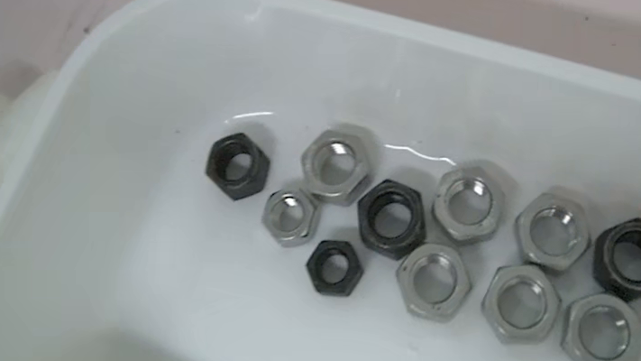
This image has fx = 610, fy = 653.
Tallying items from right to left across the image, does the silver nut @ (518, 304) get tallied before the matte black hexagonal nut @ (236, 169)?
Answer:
Yes.
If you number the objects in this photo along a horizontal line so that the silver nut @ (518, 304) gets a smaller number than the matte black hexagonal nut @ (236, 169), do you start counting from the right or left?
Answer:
Right.
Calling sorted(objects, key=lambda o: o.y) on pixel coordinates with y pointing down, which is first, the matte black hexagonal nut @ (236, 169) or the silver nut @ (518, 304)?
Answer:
The matte black hexagonal nut.
